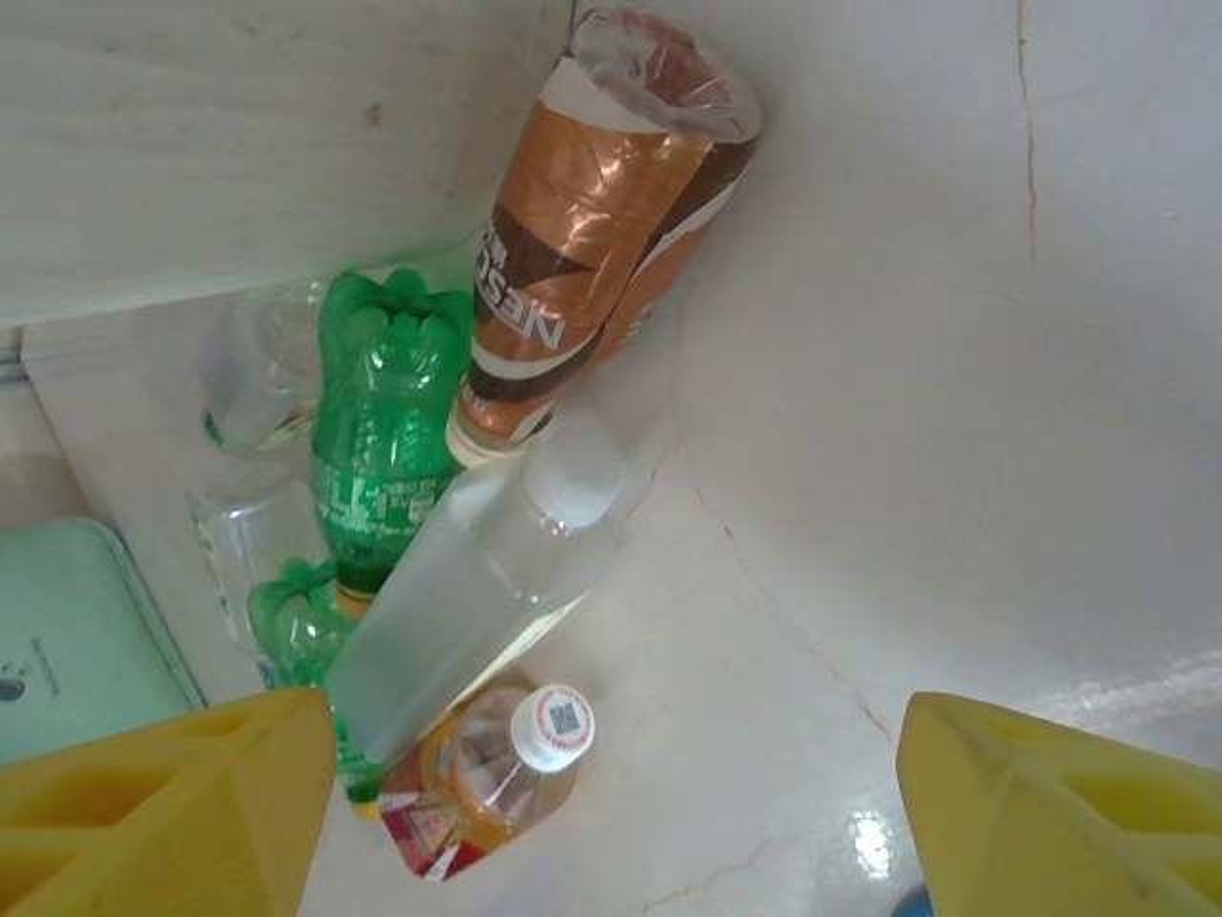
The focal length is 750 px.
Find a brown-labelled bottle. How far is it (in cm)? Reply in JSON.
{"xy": [592, 249], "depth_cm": 19.1}
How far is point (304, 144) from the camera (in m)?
0.197
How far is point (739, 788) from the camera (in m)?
0.282
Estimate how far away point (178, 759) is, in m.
0.072
